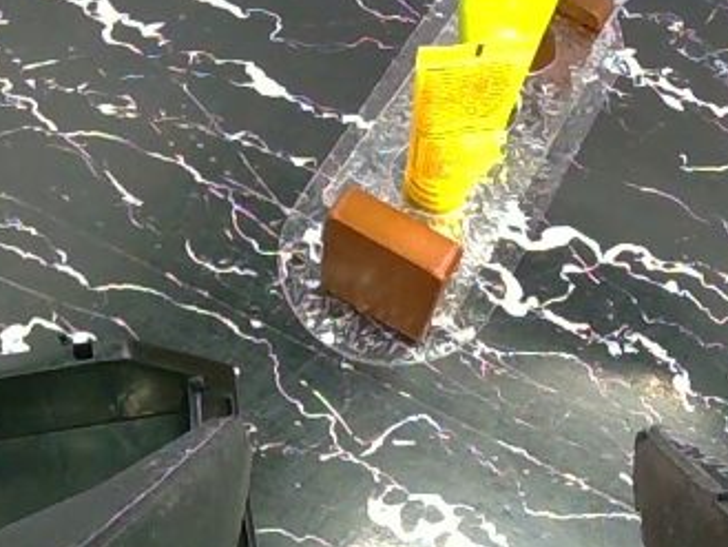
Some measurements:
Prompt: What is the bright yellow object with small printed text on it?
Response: It looks like a yellow squeeze tube with a flat crimped end.

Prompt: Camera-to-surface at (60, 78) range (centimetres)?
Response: around 48.6 centimetres

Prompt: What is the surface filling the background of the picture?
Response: A dark marble-patterned surface with white veins

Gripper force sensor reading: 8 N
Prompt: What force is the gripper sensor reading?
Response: 8 N

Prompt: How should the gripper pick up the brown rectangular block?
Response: Close the fingers gently across its narrow thickness and lift it straight up so it doesn't knock anything nearby.

